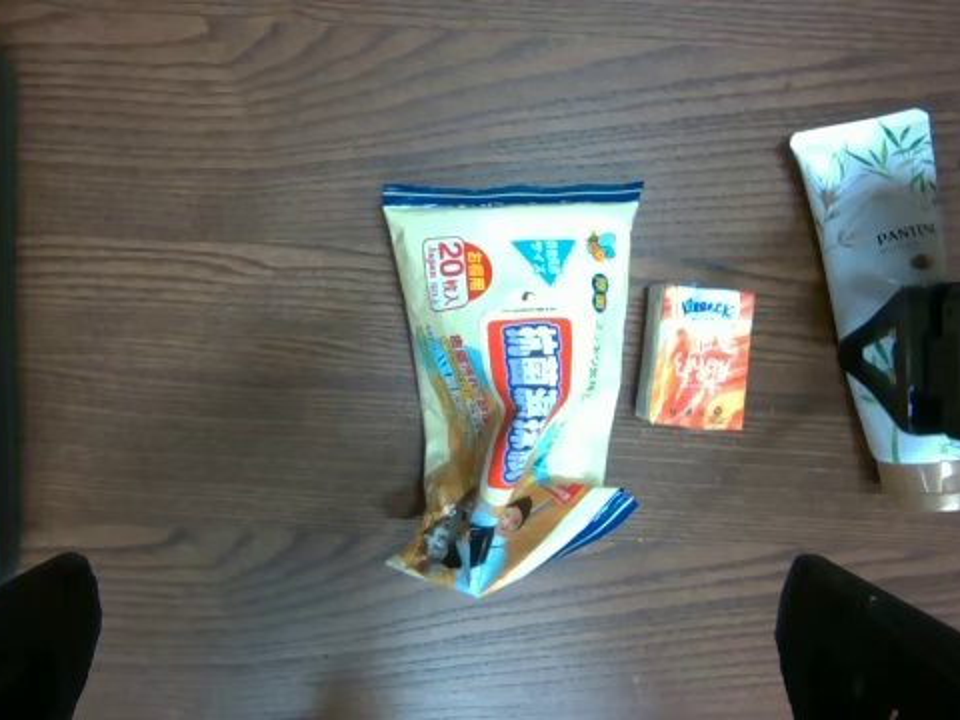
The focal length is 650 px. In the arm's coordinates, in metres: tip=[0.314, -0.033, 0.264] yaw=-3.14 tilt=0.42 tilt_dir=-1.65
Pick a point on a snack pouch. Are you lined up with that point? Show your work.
Snack pouch: at (511, 253)
Going straight down, the gripper lands at: (406, 404)
Gap right in the picture ≈ 0.052 m
Gap up in the picture ≈ 0.081 m
Picture right, in the arm's axes = (cos(yaw), sin(yaw)) = (cos(-3.14), sin(-3.14)) = (-1.000, -0.002)
Picture up, in the arm's axes = (-sin(yaw), cos(yaw)) = (0.002, -1.000)
Move = gap right × picture right + gap up × picture up = 0.052 × (-1.000, -0.002) + 0.081 × (0.002, -1.000) = (-0.052, -0.081) m
Target = tip + move = (0.314, -0.033) + (-0.052, -0.081) = (0.262, -0.114) m
Distance to move = √((-0.052)² + (-0.081)²) = 0.096 m
Lined up (within 0.02 m)? 0.096 ≥ 0.02, so no
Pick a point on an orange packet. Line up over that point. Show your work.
Orange packet: at (693, 383)
Going straight down, the gripper lands at: (406, 404)
Gap right in the picture ≈ 0.150 m
Gap up in the picture ≈ 0.016 m
Picture right, in the arm's axes = (cos(yaw), sin(yaw)) = (cos(-3.14), sin(-3.14)) = (-1.000, -0.002)
Picture up, in the arm's axes = (-sin(yaw), cos(yaw)) = (0.002, -1.000)
Move = gap right × picture right + gap up × picture up = 0.150 × (-1.000, -0.002) + 0.016 × (0.002, -1.000) = (-0.150, -0.016) m
Target = tip + move = (0.314, -0.033) + (-0.150, -0.016) = (0.164, -0.049) m
Distance to move = √((-0.150)² + (-0.016)²) = 0.151 m
Already lined up (within 0.02 m)? 0.151 ≥ 0.02, so no
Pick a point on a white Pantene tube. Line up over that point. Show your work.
White Pantene tube: at (867, 159)
Going straight down, the gripper lands at: (406, 404)
Gap right in the picture ≈ 0.243 m
Gap up in the picture ≈ 0.136 m
Picture right, in the arm's axes = (cos(yaw), sin(yaw)) = (cos(-3.14), sin(-3.14)) = (-1.000, -0.002)
Picture up, in the arm's axes = (-sin(yaw), cos(yaw)) = (0.002, -1.000)
Move = gap right × picture right + gap up × picture up = 0.243 × (-1.000, -0.002) + 0.136 × (0.002, -1.000) = (-0.243, -0.136) m
Target = tip + move = (0.314, -0.033) + (-0.243, -0.136) = (0.071, -0.169) m
Distance to move = √((-0.243)² + (-0.136)²) = 0.278 m
Already lined up (within 0.02 m)? 0.278 ≥ 0.02, so no
